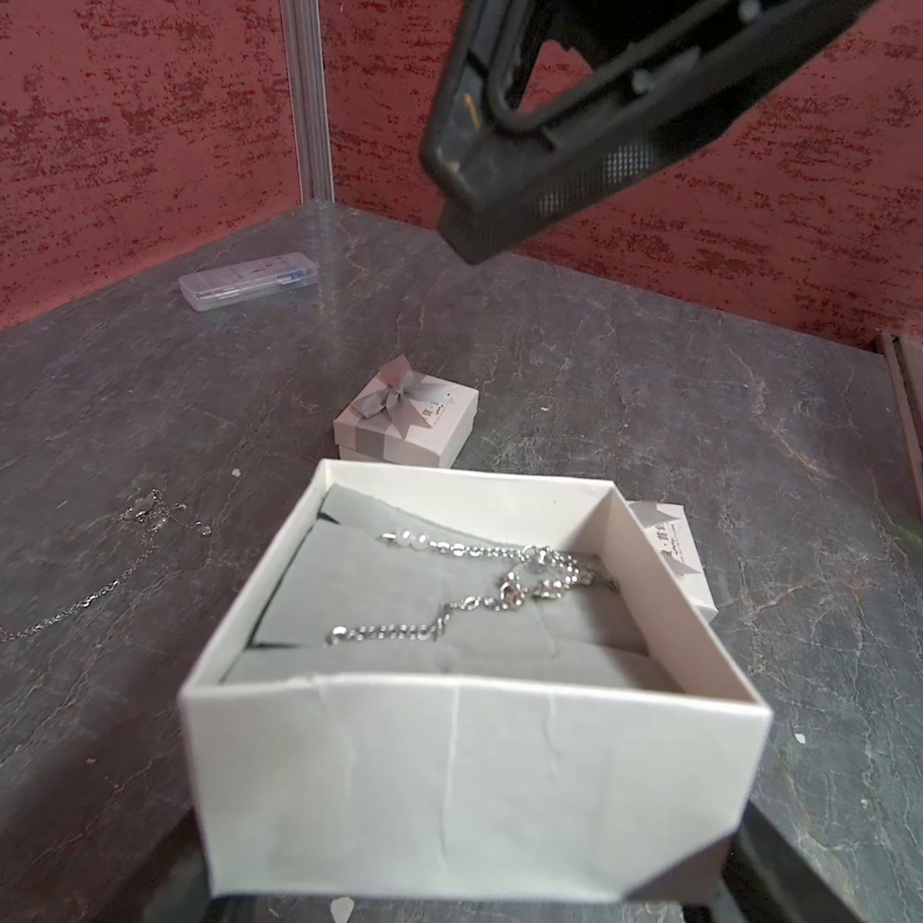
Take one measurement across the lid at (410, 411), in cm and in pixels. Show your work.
Real size ≈ 8.4 cm
Edge pixels: (347, 405), (473, 417)
Apparent size = √((473 − 347)² + (417 − 405)²) = 127 px
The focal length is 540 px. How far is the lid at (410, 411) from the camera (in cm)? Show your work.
Distance from the camera = focal length × real size / apparent size = 540 × 8.4 / 127 = 35.7 cm
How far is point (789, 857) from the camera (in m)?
0.069
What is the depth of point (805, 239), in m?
0.561
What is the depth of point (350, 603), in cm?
9.8
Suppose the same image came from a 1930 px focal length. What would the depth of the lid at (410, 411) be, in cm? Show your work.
Distance from the camera = focal length × real size / apparent size = 1930 × 8.4 / 127 = 127.7 cm
